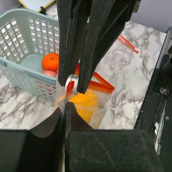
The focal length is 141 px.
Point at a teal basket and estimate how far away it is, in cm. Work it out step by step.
Position in the image: (0, 39)
Edges: (9, 81), (38, 13)
Apparent size = √((38 - 9)² + (81 - 13)²) = 74 px
Actual size ≈ 21.7 cm
Distance = focal length × actual size / apparent size = 141 × 21.7 / 74 = 41.3 cm
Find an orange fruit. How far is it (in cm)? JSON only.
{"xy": [51, 62], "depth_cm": 45.0}
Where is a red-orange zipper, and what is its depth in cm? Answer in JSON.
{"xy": [102, 85], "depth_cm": 17.3}
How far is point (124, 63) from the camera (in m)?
0.541
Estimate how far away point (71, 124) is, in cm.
8.6
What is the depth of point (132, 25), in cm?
67.6
